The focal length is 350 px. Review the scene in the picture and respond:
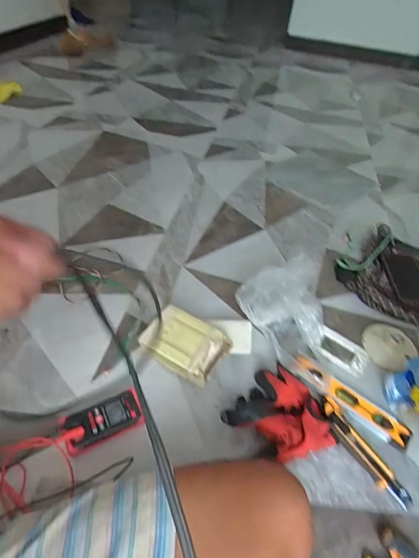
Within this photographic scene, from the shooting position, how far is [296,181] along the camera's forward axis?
4.087 feet

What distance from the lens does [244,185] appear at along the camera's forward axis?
115.1 centimetres

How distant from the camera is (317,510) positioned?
0.497 m

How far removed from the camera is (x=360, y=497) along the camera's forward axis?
0.513 metres

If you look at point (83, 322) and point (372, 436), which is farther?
point (83, 322)

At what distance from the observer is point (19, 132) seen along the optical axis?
3.981 feet

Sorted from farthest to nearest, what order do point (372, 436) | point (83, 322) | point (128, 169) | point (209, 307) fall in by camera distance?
point (128, 169) > point (209, 307) > point (83, 322) > point (372, 436)

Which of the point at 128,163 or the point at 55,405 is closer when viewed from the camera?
the point at 55,405

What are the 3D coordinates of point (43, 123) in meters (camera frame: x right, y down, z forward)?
(-0.651, -0.610, 1.381)

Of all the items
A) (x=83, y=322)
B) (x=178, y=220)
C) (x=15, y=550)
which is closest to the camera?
(x=15, y=550)

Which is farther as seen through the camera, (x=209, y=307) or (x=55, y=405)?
(x=209, y=307)

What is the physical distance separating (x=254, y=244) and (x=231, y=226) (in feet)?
0.378

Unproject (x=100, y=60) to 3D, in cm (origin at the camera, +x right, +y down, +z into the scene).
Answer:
(-66.1, -132.7, 214.0)

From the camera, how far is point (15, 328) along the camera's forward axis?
25.98 inches

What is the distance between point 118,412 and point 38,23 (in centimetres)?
226.3

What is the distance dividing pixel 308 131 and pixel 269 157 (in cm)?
40.7

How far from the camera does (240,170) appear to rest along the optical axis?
121.0 centimetres

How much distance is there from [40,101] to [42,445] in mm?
1429

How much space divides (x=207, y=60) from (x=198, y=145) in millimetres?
1157

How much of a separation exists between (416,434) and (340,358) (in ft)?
0.555

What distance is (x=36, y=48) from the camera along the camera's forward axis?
2198 mm

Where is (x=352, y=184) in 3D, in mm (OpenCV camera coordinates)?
(511, -338, 1259)

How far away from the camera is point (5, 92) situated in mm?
1500
